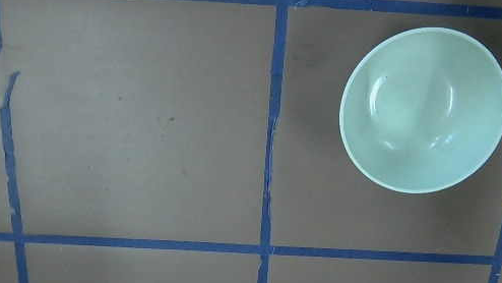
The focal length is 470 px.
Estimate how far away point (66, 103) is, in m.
0.430
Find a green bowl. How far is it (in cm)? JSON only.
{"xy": [423, 114], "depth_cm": 43.1}
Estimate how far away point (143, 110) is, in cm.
43.3
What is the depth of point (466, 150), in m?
0.408
